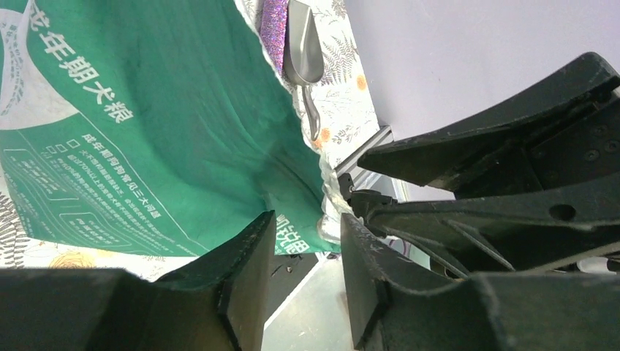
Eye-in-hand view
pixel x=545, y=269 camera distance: 6 inches.
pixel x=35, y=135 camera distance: 5 inches.
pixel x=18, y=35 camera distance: 4 inches.
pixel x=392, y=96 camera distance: 30 inches.
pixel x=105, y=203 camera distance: 6 inches.
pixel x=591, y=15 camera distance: 19 inches.
